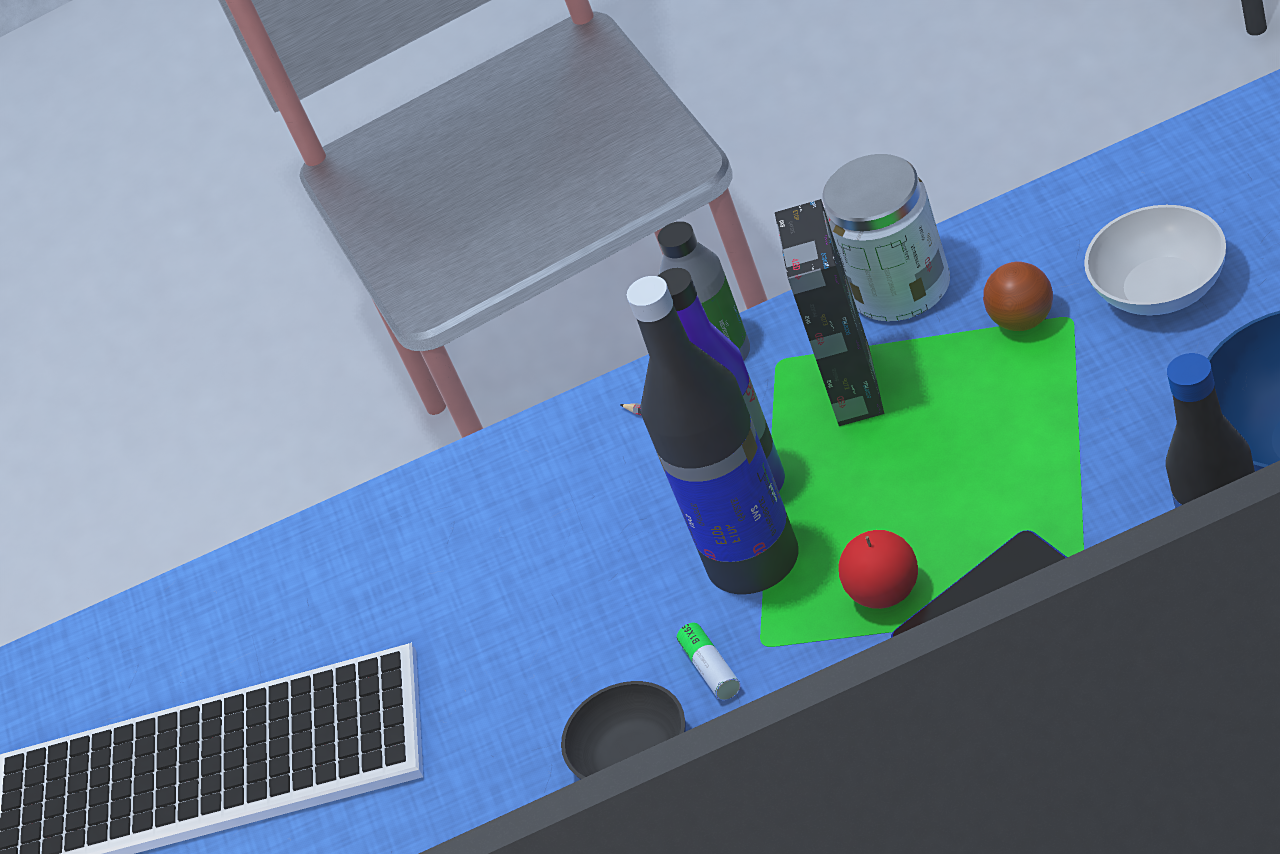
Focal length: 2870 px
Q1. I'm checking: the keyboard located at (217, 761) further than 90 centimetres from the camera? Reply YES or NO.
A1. YES

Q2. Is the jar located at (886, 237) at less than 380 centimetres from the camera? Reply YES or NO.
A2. YES

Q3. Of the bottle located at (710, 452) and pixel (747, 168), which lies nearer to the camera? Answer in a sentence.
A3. I'd say the bottle located at (710, 452).

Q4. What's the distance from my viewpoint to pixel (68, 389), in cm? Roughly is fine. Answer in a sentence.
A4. Pixel (68, 389) sits about 413 centimetres away.

